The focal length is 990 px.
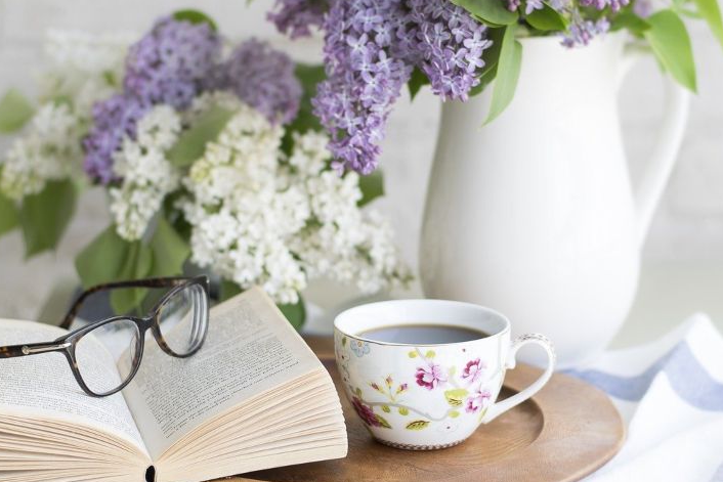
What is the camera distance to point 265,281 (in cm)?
77

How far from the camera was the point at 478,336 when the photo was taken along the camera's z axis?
24.8 inches

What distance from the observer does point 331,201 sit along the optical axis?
0.79m

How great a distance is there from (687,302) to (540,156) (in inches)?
16.5

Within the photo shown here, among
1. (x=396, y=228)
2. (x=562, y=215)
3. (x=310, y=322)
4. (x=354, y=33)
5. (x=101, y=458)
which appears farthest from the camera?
(x=396, y=228)

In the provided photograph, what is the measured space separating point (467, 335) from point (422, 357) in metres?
0.07

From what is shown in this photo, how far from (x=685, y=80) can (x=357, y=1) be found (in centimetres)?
24

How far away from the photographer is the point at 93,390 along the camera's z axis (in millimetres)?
587

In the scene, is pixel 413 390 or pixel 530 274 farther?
pixel 530 274

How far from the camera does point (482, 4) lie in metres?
0.59

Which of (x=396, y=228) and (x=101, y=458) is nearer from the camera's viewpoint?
(x=101, y=458)

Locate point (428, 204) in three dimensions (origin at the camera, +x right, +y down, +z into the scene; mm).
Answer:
(55, -30, 813)

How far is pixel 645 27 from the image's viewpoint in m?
0.70

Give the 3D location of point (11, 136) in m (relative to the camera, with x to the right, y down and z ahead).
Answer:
(-0.44, -0.13, 1.24)

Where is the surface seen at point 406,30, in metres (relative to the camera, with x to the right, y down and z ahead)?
(0.03, -0.13, 0.63)

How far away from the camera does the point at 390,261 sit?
817 millimetres

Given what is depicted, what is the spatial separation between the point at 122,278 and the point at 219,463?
1.15 ft

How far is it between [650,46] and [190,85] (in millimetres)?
386

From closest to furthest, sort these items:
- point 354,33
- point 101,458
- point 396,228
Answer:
point 101,458, point 354,33, point 396,228

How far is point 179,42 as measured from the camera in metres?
0.86

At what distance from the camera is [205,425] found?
0.54m

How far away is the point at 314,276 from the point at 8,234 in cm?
61

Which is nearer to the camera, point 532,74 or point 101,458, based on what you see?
point 101,458
